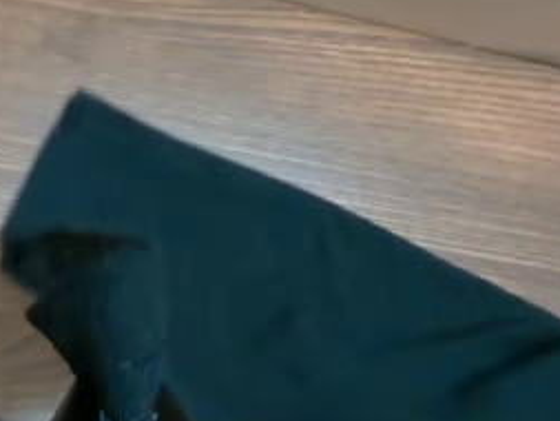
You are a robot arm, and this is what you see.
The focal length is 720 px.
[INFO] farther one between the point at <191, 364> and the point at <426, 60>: point at <426, 60>
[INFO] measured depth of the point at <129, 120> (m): 0.469
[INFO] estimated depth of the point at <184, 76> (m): 0.490
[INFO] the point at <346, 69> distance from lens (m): 0.538
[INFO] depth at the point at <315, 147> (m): 0.516
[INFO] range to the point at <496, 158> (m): 0.569
